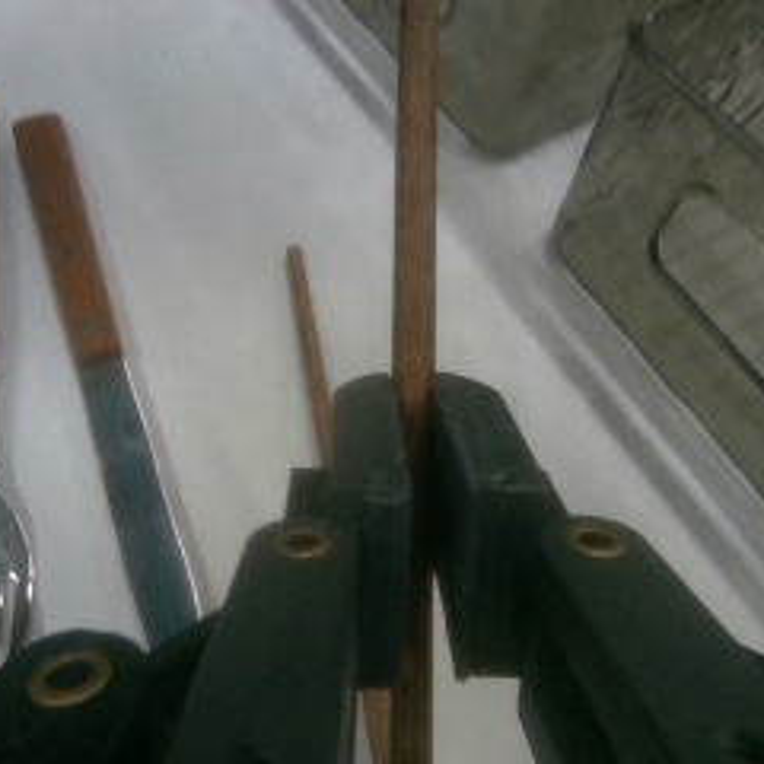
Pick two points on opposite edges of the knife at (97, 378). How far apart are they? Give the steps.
Physical size ~ 1.4 cm
Endpoints: (80, 384), (129, 370)
Size in the image = sqrt((129 - 80)**2 + (384 - 370)**2) = 51 px
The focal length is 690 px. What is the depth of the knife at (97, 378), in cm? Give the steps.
Distance = focal length * physical size / size in the image = 690 * 1.4 / 51 = 18.9 cm
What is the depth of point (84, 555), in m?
0.177
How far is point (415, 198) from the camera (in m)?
0.091
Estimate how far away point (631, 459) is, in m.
0.194
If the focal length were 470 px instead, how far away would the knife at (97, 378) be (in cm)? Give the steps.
Distance = focal length * physical size / size in the image = 470 * 1.4 / 51 = 12.9 cm
